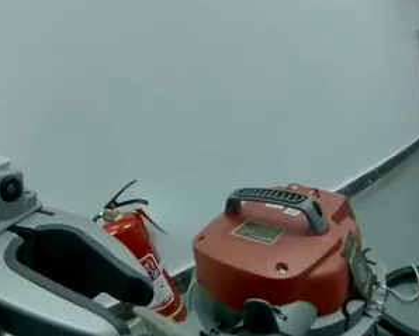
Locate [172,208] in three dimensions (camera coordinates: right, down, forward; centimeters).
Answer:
(-11.7, 12.6, 65.3)

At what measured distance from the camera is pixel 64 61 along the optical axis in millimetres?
490

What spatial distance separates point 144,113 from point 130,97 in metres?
0.057

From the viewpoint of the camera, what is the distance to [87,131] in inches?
20.95

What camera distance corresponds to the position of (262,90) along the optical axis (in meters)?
0.750

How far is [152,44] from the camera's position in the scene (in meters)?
0.586

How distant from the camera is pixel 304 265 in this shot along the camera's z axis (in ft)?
0.623

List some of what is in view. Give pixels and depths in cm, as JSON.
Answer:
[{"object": "grey fitting", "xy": [282, 319], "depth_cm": 16.8}]

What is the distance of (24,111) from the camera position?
45.4 cm

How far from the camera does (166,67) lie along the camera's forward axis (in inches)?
23.94

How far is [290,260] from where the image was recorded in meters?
0.198

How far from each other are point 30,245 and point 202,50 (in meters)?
0.688

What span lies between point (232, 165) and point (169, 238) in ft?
1.064

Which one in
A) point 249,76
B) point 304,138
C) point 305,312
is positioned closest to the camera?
point 305,312

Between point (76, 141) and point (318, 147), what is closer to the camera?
point (76, 141)

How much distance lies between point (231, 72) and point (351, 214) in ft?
1.815

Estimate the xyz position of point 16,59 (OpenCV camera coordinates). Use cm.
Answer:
(-48.8, -33.4, 43.2)

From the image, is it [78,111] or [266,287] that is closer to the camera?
[266,287]
